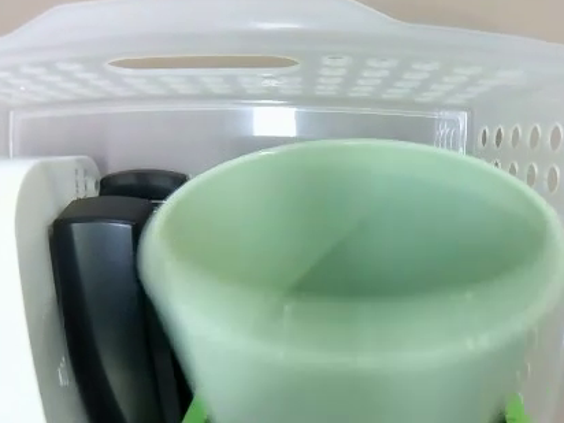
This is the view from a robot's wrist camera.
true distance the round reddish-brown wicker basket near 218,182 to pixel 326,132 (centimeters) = not in frame
the basket near 206,13 depth (from camera) (centimeters) = 11.4
pixel 405,74 distance from viewpoint (centimeters) = 13.9
distance from camera to pixel 77,19 (centimeters) = 11.5
